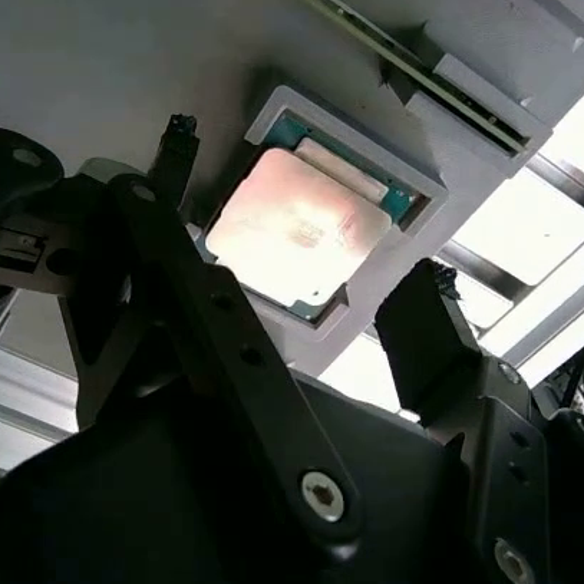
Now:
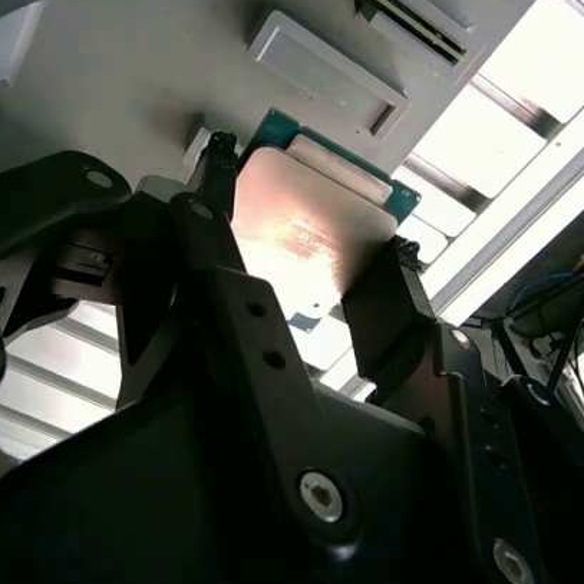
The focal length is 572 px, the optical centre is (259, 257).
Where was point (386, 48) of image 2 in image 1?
[419, 126]
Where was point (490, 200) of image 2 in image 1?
[530, 287]
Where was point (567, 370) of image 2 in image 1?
[576, 395]
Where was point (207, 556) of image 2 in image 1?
on the gripper
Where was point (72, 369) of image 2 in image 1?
hidden
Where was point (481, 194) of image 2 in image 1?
[519, 280]
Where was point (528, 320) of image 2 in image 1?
hidden
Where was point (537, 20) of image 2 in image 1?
out of view
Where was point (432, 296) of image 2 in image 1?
hidden
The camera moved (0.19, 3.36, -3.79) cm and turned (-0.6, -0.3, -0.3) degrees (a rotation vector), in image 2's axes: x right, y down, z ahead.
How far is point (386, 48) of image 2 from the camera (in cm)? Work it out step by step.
Same point in image 1: (419, 126)
Lens distortion: small
Without the rotation = (419, 126) rotated by (0.6, 0.3, 0.3) degrees = (423, 120)
Parallax in y = 120 − 48 = 72 px
Pixels from centre = 120 − 257 = -137 px
Depth = (focal length × move down − pixels from centre × move ahead) / parallax = (572 × 3.36 − (-137) × (-3.79)) / 72 = (1921.92 − 519.23) / 72 = 1402.69 / 72 = 19.5 cm
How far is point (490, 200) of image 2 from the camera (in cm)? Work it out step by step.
Same point in image 1: (530, 287)
Lens distortion: small
Without the rotation = (530, 287) rotated by (0.6, 0.3, 0.3) degrees = (533, 282)
Parallax in y = 282 − 200 = 82 px
Pixels from centre = 282 − 257 = 25 px
Depth = (focal length × move down − pixels from centre × move ahead) / parallax = (572 × 3.36 − 25 × (-3.79)) / 82 = (1921.92 − (-94.75)) / 82 = 2016.67 / 82 = 24.6 cm
